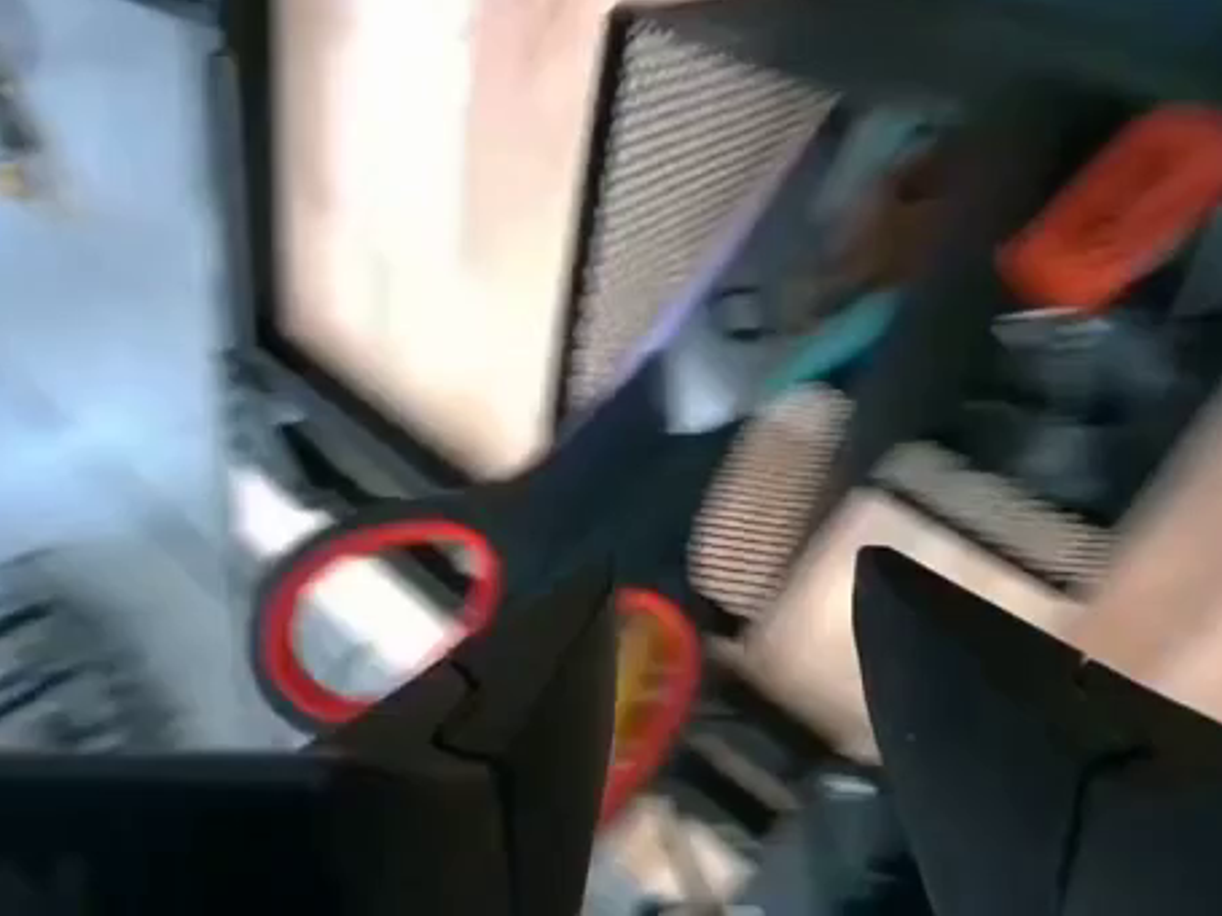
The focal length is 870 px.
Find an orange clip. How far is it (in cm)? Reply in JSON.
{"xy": [1129, 175], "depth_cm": 16.9}
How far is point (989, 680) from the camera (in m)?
0.071
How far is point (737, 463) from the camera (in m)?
0.158
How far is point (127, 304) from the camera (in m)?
2.412
